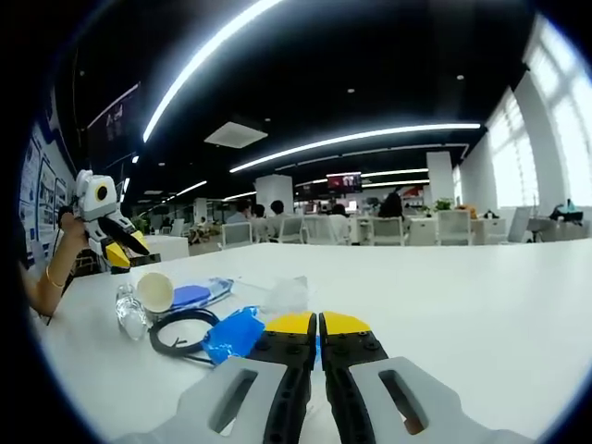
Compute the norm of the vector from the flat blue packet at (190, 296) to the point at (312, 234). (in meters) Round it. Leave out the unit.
2.5
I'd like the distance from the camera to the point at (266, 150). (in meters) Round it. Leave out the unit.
4.3
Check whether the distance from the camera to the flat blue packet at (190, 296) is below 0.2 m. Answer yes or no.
No
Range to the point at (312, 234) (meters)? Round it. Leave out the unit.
2.8
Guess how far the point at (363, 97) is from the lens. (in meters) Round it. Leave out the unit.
2.5
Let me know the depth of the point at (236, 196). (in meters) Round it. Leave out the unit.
4.8
